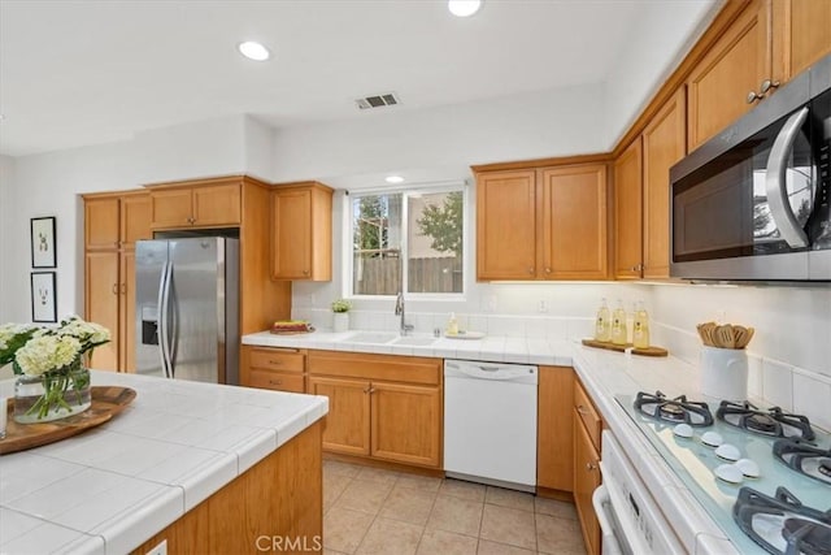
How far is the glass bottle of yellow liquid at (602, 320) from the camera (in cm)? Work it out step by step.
Endpoints: (603, 298), (602, 341)
True size ~ 29.4 cm
Size in pixels = sqrt((603 - 602)**2 + (341 - 298)**2) = 43 px
Focal length ~ 360 px
Distance from the camera = focal length * true size / size in pixels = 360 * 29.4 / 43 = 246.1 cm
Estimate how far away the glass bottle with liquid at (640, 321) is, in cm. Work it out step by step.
Endpoints: (641, 301), (641, 348)
True size ~ 28.5 cm
Size in pixels = 348 - 301 = 47 px
Distance from the camera = focal length * true size / size in pixels = 360 * 28.5 / 47 = 218.3 cm
